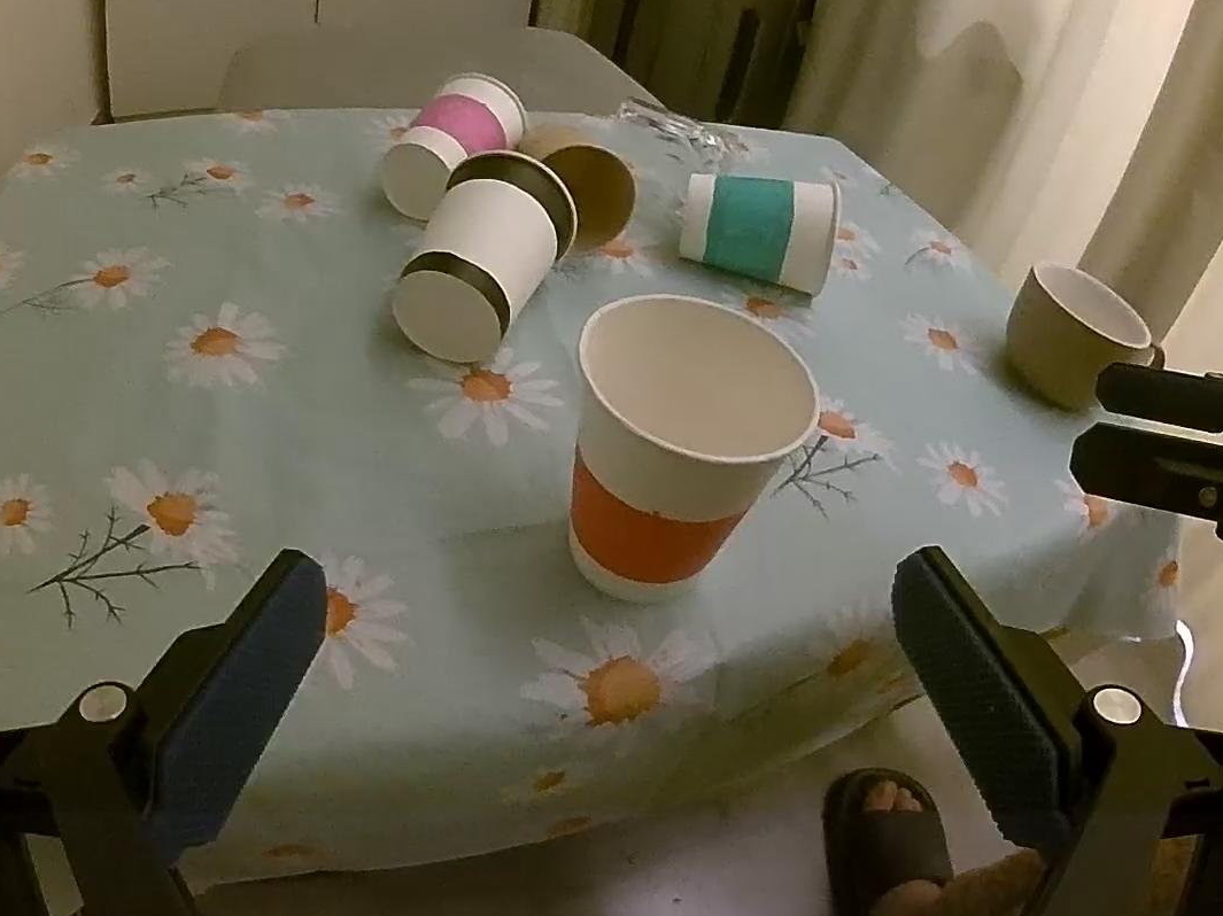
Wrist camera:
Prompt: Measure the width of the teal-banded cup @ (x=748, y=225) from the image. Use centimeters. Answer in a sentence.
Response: The real width of the teal-banded cup @ (x=748, y=225) is roughly 6.0 centimeters.

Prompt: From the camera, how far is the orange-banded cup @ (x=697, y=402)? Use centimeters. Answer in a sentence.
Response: Relative to the camera, the orange-banded cup @ (x=697, y=402) sits at a depth of 22.7 centimeters.

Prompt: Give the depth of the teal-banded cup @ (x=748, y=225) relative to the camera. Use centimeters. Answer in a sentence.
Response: The camera is separated from the teal-banded cup @ (x=748, y=225) by 41.0 centimeters.

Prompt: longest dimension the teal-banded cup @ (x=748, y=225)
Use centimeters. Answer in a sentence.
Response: The actual length of the teal-banded cup @ (x=748, y=225) is close to 9.1 centimeters.

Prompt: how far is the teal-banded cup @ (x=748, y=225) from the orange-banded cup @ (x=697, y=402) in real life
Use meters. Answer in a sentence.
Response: A straight line from the orange-banded cup @ (x=697, y=402) to the teal-banded cup @ (x=748, y=225) would be 0.212 meters long.

